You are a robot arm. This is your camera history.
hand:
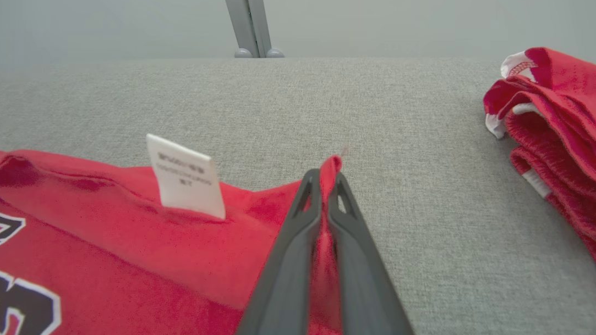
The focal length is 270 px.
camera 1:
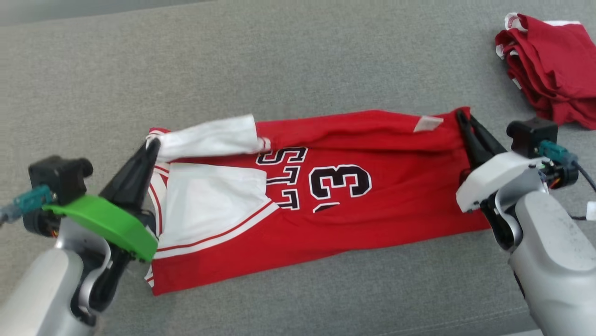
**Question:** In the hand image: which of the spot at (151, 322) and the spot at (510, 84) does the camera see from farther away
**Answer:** The spot at (510, 84)

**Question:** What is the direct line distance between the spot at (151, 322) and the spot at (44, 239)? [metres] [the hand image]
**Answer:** Around 0.093 m

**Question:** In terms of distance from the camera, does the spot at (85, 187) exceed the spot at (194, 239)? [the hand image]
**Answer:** Yep

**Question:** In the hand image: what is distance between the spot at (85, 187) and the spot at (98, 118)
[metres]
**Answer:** Around 0.115 m

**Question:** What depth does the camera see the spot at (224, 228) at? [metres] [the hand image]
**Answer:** Around 0.144 m

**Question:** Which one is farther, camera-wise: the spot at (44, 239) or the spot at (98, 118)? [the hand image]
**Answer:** The spot at (98, 118)

